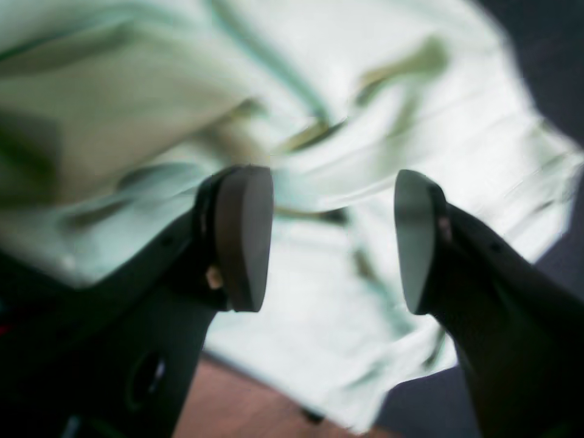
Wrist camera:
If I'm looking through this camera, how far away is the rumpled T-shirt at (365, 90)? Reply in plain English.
I'd estimate 0.172 m.

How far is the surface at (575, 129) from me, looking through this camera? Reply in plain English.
Close to 0.238 m.

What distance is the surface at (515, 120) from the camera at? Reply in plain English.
Close to 0.213 m.

